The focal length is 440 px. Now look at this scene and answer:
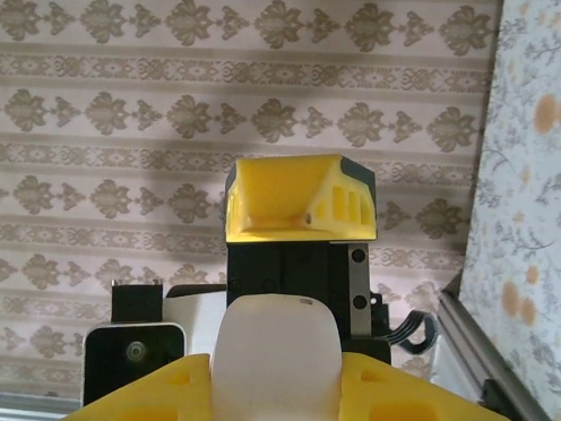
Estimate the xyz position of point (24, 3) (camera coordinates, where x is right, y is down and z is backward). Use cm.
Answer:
(-39.6, -31.9, -66.5)

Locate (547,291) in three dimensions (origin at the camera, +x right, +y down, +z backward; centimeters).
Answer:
(25.6, 7.8, -42.7)

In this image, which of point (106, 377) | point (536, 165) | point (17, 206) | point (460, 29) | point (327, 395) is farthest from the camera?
point (17, 206)

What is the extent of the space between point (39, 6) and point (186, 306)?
670 mm

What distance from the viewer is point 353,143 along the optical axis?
0.694m

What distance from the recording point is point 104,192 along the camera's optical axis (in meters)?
0.736

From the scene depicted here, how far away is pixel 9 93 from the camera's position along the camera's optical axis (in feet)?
2.294

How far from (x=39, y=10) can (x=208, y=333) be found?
68.3cm

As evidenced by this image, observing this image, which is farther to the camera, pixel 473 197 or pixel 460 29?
pixel 473 197

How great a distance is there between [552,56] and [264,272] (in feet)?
1.357

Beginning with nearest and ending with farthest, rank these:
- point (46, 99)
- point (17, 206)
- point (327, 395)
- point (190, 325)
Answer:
point (327, 395), point (190, 325), point (46, 99), point (17, 206)

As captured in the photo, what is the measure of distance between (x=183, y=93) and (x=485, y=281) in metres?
0.511

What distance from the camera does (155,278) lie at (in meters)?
0.770

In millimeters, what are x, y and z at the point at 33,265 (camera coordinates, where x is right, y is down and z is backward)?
(-444, 98, -775)

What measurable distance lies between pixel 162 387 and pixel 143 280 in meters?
0.736

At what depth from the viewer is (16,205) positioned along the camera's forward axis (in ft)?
2.453

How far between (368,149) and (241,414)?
0.646 meters

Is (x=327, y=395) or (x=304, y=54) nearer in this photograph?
(x=327, y=395)

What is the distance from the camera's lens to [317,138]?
27.39 inches

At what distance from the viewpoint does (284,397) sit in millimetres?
80

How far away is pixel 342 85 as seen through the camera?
0.674 metres

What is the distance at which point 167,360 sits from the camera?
18.2 cm

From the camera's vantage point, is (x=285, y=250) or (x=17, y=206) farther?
(x=17, y=206)
